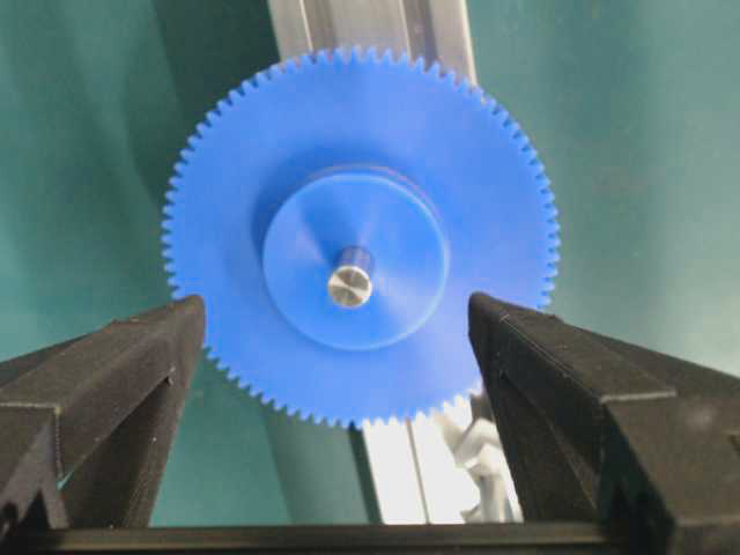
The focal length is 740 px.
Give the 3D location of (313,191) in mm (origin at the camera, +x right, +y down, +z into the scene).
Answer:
(-11, -21, 190)

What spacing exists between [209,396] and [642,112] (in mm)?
189

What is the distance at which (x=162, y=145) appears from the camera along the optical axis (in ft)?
0.817

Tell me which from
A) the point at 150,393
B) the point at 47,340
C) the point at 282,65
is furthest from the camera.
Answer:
the point at 47,340

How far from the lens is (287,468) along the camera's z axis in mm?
292

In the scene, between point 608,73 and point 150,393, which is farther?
point 608,73

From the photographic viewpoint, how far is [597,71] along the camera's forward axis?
0.252 metres

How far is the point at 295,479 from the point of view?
11.53 inches

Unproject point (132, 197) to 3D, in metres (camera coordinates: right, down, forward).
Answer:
(-0.078, -0.026, 0.256)

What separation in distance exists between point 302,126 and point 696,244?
0.535 ft

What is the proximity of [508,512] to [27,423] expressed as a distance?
7.45 inches

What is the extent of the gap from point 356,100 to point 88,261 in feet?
0.429

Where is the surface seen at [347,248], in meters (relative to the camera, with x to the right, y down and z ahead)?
(-0.002, -0.006, 0.193)

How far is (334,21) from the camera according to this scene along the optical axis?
0.681 feet

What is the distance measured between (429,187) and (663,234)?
12.0cm

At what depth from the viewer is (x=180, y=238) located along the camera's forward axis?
0.207 meters

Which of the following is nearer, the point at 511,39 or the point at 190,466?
the point at 511,39

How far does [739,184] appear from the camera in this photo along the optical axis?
0.858ft

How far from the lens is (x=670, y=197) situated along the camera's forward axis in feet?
0.872

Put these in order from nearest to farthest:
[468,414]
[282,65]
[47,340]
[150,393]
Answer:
1. [150,393]
2. [282,65]
3. [468,414]
4. [47,340]

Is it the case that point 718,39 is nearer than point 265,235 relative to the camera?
No

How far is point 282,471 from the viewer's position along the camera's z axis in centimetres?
29.2

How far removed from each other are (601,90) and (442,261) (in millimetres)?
104
